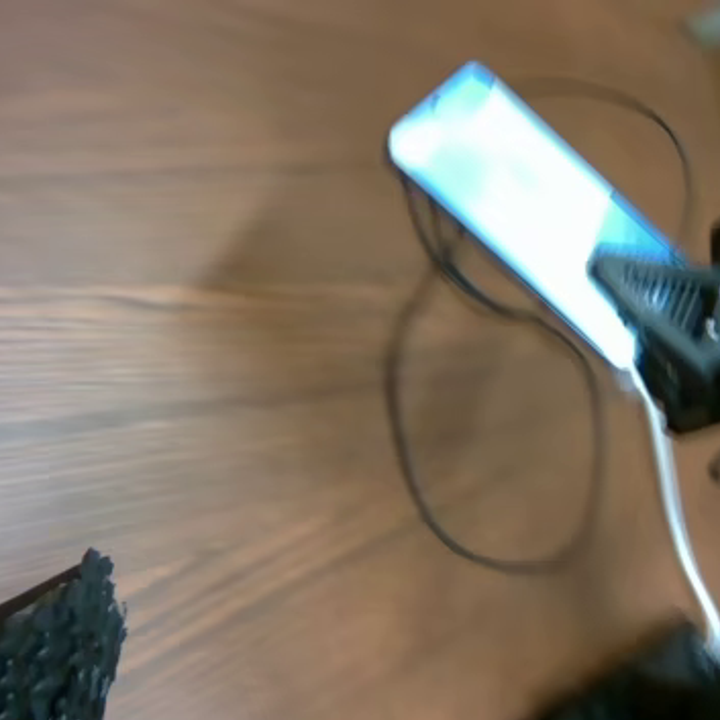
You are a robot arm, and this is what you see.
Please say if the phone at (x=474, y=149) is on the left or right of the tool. right
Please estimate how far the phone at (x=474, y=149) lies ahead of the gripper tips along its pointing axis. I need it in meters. 0.28
